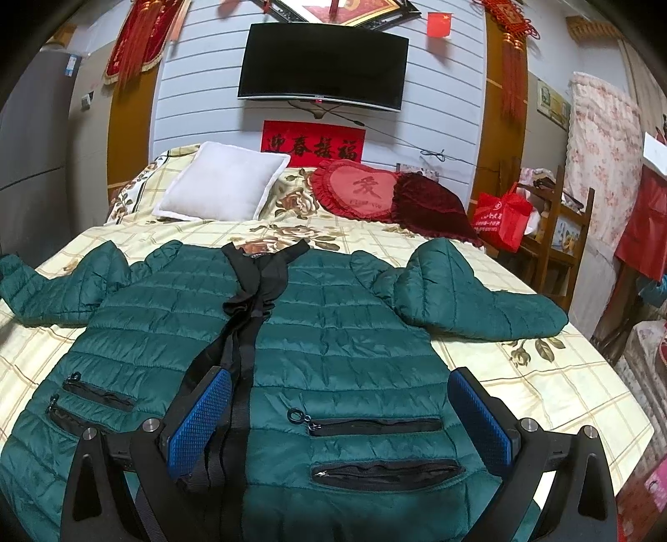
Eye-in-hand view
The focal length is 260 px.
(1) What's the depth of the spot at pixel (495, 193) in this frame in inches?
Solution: 47.1 inches.
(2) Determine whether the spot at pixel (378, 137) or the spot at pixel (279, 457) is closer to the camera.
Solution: The spot at pixel (279, 457).
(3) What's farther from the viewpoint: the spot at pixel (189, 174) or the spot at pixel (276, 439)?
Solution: The spot at pixel (189, 174).
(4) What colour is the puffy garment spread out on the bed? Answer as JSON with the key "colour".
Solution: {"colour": "dark green"}
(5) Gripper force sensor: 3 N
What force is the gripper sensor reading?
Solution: 3 N
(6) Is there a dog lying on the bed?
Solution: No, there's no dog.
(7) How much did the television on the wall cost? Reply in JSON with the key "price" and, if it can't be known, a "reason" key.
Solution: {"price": null, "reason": "The photo doesn't show what the television cost."}
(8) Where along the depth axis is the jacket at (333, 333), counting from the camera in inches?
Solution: 11.3 inches.
